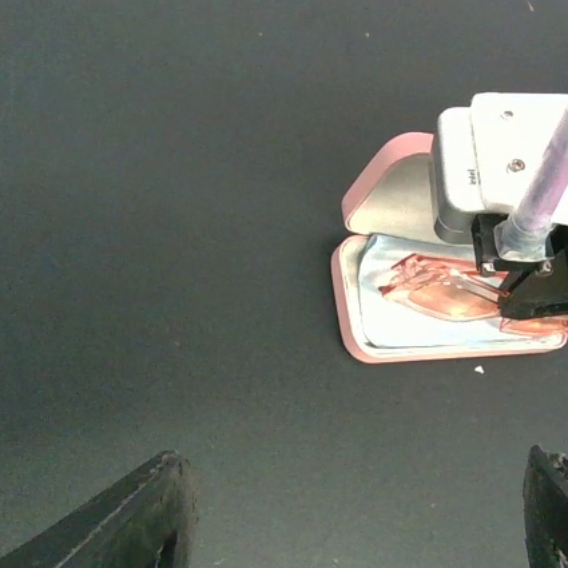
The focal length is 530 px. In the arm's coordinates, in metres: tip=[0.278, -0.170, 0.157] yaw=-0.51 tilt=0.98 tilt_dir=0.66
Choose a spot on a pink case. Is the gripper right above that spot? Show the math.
Pink case: at (389, 201)
Where the gripper would land: (182, 510)
Gap right in the picture: about 0.071 m
Gap up in the picture: about 0.146 m
Picture right, in the arm's axes = (cos(yaw), sin(yaw)) = (cos(-0.51), sin(-0.51)) = (0.873, -0.488)
Picture up, in the arm's axes = (-sin(yaw), cos(yaw)) = (0.488, 0.873)
Move = gap right * picture right + gap up * picture up = 0.071 * (0.873, -0.488) + 0.146 * (0.488, 0.873) = (0.133, 0.093) m
Target = tip + move = (0.278, -0.170) + (0.133, 0.093) = (0.411, -0.077) m
Length of the move = sqrt(0.133^2 + 0.093^2) = 0.162 m
Lined up (within 0.02 m)? 0.162 >= 0.02, so no
